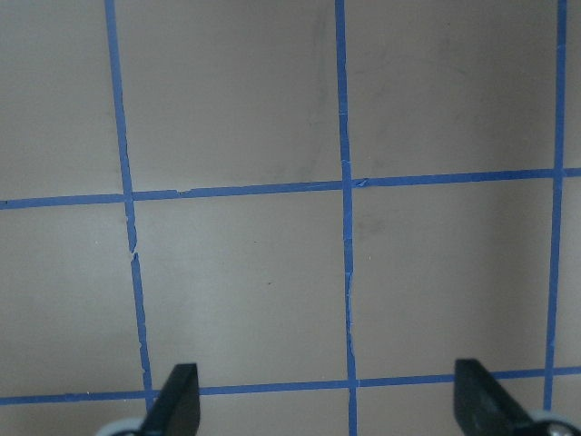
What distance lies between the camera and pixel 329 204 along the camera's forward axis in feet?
1.535

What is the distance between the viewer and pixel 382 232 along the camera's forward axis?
1.551ft

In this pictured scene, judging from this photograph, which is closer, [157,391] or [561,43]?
[561,43]

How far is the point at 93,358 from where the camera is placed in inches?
19.40

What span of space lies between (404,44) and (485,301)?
30.0cm

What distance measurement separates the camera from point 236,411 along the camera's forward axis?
0.505 metres

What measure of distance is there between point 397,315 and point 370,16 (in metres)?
0.328

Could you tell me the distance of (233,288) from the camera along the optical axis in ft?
1.580

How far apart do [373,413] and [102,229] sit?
38.4 cm

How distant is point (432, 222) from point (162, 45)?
348 millimetres

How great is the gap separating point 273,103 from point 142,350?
0.320m

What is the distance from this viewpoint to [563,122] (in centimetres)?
45.5

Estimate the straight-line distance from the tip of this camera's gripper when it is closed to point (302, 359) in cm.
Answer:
35.1

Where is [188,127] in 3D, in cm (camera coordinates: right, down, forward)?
(-11.1, -9.9, 45.4)

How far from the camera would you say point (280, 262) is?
47.7cm

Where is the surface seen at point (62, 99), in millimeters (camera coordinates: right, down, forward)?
(-245, -129, 449)

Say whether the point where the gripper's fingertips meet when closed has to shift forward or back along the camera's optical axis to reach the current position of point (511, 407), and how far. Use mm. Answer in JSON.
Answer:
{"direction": "back", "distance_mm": 48}

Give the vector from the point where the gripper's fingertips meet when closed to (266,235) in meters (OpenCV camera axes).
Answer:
(-0.040, -0.040, 0.312)

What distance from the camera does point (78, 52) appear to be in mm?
441

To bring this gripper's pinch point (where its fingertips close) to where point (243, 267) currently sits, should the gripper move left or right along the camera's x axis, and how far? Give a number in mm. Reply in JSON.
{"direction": "left", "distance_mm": 67}

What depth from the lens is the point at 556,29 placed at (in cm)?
44.0

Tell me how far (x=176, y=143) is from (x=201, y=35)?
0.379 feet

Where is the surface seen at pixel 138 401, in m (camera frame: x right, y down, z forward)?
(-0.183, 0.216, 0.501)

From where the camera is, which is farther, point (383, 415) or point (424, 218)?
point (383, 415)

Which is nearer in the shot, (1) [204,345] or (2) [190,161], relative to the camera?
(2) [190,161]
